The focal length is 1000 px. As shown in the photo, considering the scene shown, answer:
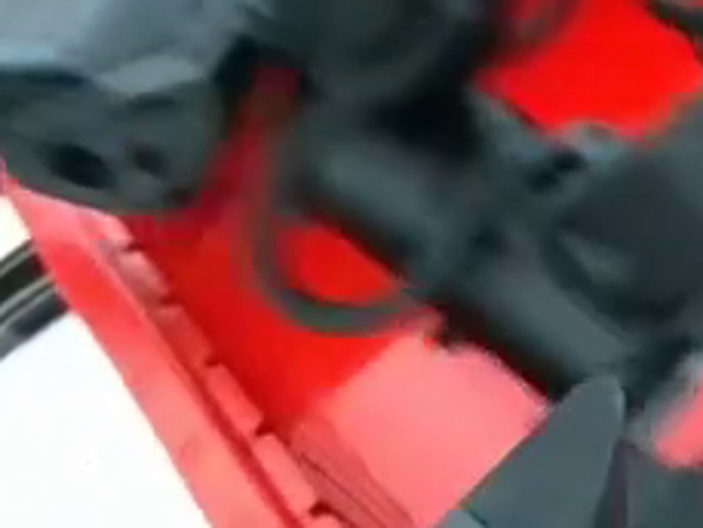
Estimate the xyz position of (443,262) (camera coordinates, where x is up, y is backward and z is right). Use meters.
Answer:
(0.000, -0.247, 0.023)

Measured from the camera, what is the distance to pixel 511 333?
23.9 cm

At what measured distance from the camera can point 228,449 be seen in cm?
25.3

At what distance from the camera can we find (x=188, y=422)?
26.4 centimetres

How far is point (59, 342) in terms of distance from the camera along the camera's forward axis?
0.70 metres

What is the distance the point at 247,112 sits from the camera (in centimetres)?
27.3

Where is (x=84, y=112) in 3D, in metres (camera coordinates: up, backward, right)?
(0.038, -0.273, -0.064)

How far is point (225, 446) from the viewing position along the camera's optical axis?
10.01 inches

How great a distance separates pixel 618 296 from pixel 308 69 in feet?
0.31

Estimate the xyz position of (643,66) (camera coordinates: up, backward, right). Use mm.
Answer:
(113, -545, 164)

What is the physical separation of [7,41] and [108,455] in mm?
384

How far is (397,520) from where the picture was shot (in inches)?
17.17

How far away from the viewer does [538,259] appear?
9.51 inches

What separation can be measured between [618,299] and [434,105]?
0.07m

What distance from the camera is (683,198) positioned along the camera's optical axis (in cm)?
22.6

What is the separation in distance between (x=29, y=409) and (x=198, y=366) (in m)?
0.42

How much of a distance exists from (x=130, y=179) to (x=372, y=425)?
0.23 metres

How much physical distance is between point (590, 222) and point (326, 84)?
73 millimetres
